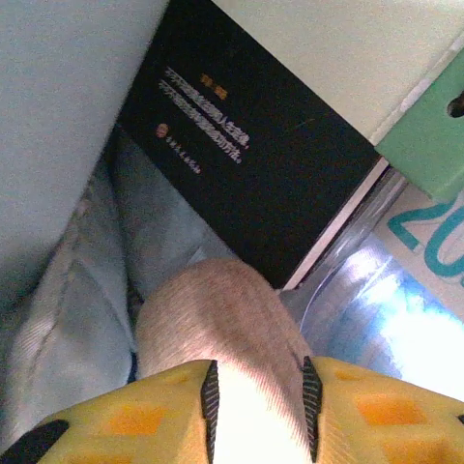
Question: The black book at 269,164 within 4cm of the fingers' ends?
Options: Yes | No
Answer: No

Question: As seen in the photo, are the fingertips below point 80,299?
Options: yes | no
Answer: yes

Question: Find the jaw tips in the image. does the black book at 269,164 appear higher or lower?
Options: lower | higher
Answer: higher

